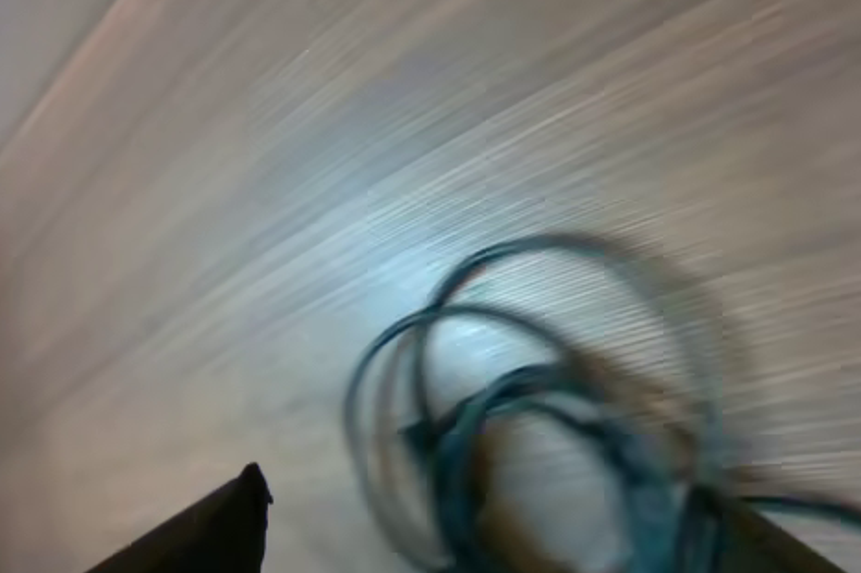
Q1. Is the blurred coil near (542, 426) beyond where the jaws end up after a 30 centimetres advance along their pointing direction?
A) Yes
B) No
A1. B

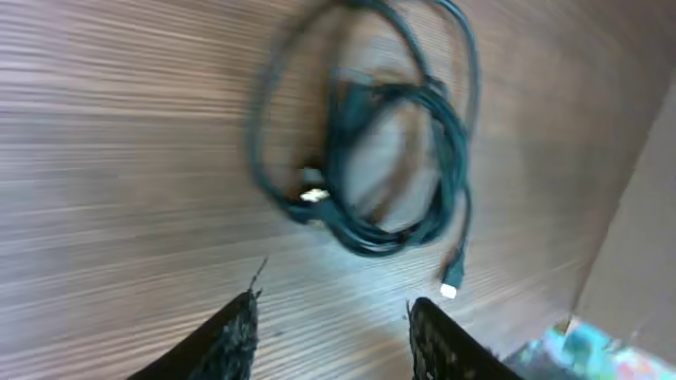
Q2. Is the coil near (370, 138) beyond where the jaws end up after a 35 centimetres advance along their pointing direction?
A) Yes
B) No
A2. B

